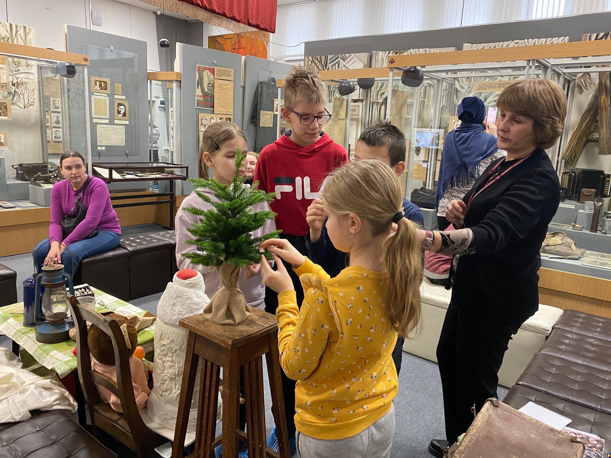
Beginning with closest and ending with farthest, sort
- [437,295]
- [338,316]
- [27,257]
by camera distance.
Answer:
[338,316] < [437,295] < [27,257]

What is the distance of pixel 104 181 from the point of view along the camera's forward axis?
6.02m

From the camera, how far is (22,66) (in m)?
5.44

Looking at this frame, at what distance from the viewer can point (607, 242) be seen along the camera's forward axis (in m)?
3.34

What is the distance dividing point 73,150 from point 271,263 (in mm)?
5473

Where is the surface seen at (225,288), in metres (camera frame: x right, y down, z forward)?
(-0.26, 0.19, 1.41)

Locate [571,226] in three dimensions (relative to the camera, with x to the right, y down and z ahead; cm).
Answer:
(216, -2, 353)

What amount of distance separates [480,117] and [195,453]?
2758 mm

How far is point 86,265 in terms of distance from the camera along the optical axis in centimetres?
383

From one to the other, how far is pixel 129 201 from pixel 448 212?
6.20m

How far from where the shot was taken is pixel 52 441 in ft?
5.38

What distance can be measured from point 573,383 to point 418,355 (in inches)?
50.2

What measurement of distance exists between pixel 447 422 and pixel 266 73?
22.9 ft

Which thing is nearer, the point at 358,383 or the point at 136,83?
the point at 358,383

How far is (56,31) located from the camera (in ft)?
30.8

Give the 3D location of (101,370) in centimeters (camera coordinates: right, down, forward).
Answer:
(-91, 63, 195)

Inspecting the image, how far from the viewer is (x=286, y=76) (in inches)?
71.9

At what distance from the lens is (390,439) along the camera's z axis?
1.33m

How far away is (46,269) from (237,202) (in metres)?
1.51

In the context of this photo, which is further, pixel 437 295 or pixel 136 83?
pixel 136 83

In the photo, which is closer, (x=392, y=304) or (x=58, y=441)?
(x=392, y=304)

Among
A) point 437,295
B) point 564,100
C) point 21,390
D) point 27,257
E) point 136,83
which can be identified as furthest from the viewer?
point 136,83

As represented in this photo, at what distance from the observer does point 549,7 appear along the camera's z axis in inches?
274
